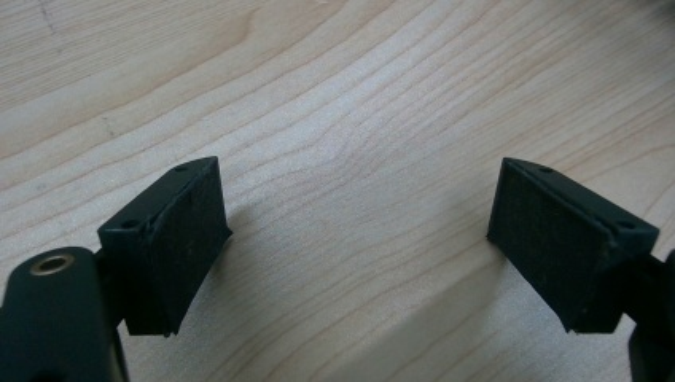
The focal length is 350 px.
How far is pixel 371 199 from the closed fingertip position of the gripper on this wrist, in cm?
1.5

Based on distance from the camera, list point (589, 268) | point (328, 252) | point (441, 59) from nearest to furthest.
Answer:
point (589, 268) → point (328, 252) → point (441, 59)

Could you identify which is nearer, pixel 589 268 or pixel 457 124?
pixel 589 268

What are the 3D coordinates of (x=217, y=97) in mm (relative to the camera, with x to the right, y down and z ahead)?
(-45, -35, 130)

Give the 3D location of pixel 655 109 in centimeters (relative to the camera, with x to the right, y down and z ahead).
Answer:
(12.8, -3.3, 13.8)

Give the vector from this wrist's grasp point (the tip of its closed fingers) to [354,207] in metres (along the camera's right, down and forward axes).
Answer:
(0.001, 0.010, 0.009)

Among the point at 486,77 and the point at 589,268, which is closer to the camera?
the point at 589,268

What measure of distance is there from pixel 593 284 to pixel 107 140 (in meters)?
0.145

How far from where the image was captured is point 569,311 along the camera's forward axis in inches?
2.79

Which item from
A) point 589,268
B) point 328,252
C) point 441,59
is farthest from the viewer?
point 441,59

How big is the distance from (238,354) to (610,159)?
146mm

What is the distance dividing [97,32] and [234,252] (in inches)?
4.21

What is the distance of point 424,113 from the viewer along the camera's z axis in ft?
0.435

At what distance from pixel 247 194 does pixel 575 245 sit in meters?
0.092

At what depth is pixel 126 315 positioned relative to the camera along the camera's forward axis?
0.223ft

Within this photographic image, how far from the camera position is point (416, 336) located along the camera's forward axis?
0.336ft

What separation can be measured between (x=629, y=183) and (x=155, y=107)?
0.175 m

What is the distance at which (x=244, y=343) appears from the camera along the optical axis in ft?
0.323

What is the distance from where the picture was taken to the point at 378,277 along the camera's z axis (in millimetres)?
108

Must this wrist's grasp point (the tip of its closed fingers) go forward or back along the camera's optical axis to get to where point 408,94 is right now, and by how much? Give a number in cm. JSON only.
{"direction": "forward", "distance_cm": 2.8}

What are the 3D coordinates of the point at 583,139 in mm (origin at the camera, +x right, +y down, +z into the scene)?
(94, -20, 132)

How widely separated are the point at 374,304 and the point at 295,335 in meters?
0.025

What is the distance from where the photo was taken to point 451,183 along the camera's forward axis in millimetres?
122

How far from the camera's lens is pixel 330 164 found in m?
0.122

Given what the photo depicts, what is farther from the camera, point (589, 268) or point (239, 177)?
point (239, 177)

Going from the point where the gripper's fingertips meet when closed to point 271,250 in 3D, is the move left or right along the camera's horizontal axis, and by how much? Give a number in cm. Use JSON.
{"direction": "left", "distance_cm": 2.6}

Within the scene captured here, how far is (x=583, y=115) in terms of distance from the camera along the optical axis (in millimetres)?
136
